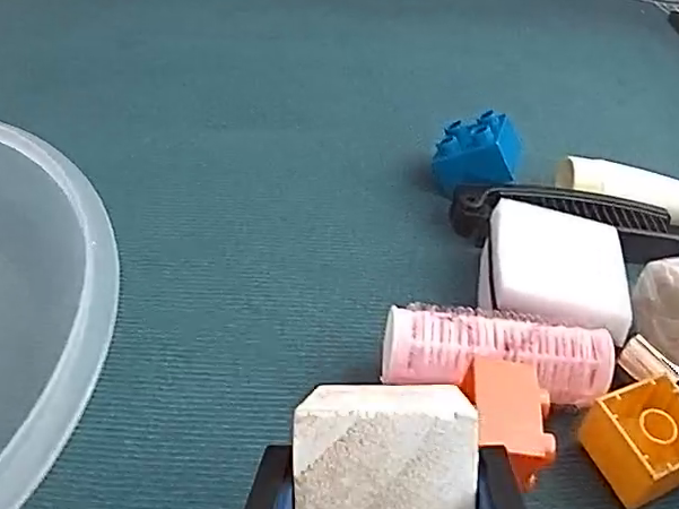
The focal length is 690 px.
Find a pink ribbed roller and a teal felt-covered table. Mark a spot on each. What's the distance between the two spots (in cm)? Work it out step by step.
Pink ribbed roller: pixel (498, 343), depth ≈ 20.4 cm
Teal felt-covered table: pixel (227, 105), depth ≈ 33.2 cm
Offset in the image plane ≈ 15.5 cm
Depth offset = 33.2 − 20.4 = 12.8 cm
Straight-line distance = √(offset in the image plane² + depth offset²) = √(15.5² + 12.8²) = 20.1 cm
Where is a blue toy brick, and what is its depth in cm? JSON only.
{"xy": [478, 153], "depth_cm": 28.0}
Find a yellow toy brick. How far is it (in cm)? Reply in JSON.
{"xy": [651, 439], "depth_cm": 18.9}
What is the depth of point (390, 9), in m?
0.46
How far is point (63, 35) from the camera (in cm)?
37.5
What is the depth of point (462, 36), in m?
0.44
